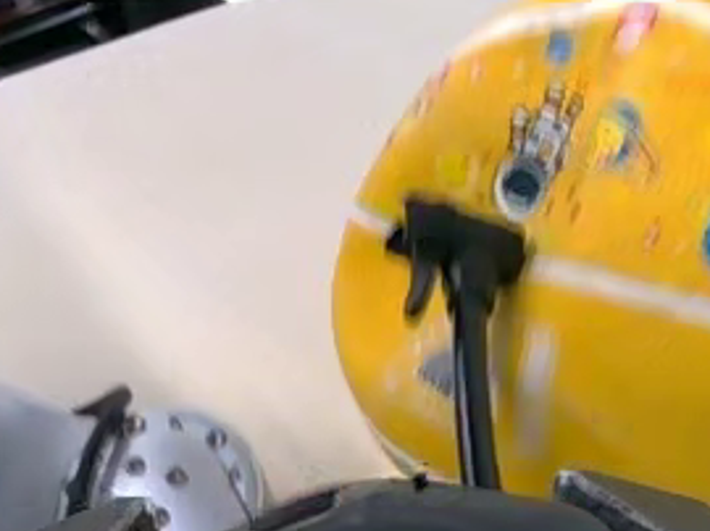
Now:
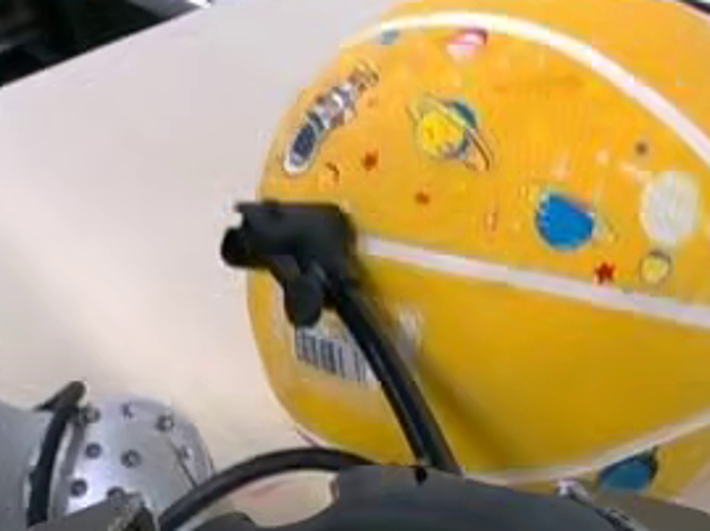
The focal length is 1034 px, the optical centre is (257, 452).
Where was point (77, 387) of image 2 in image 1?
[123, 392]
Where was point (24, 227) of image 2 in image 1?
[77, 206]
